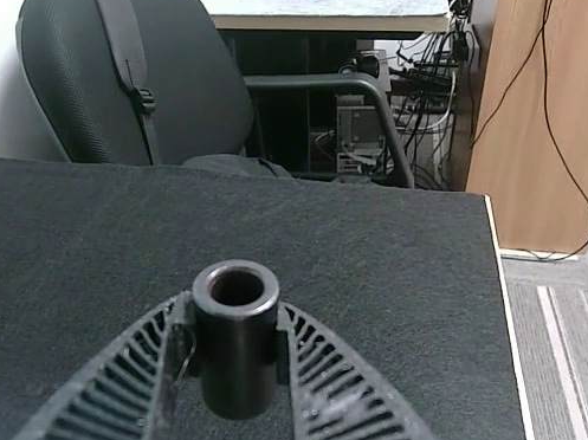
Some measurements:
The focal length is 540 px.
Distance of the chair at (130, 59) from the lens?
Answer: About 77.2 centimeters from the camera.
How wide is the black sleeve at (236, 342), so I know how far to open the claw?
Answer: Close to 1.8 centimeters.
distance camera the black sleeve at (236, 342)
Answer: About 11.9 centimeters.
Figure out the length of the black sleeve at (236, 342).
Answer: Estimated 4.0 centimeters.
